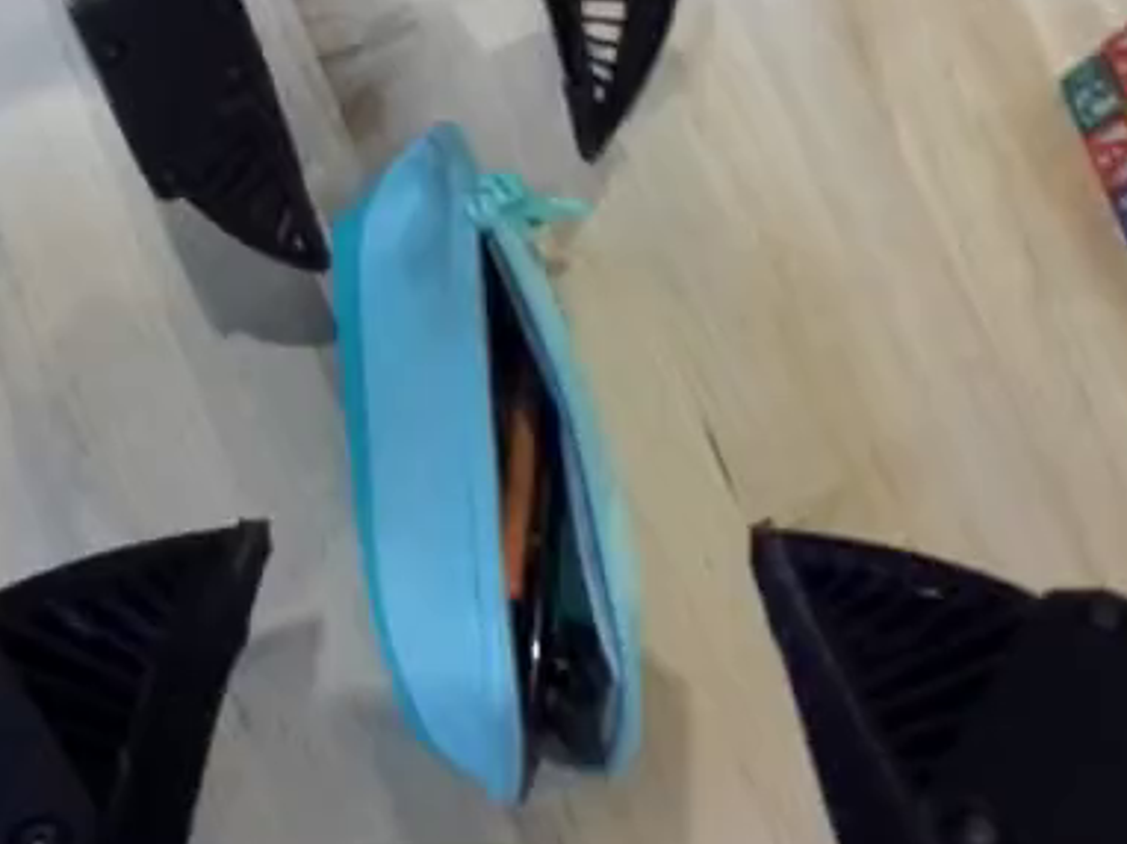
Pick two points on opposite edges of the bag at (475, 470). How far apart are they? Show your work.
Actual size ≈ 22.2 cm
Edges: (397, 157), (547, 758)
Size in the image = sqrt((547 - 397)^2 + (758 - 157)^2) = 619 px
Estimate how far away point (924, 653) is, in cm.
13.9
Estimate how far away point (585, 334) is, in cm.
43.9
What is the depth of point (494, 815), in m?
0.404
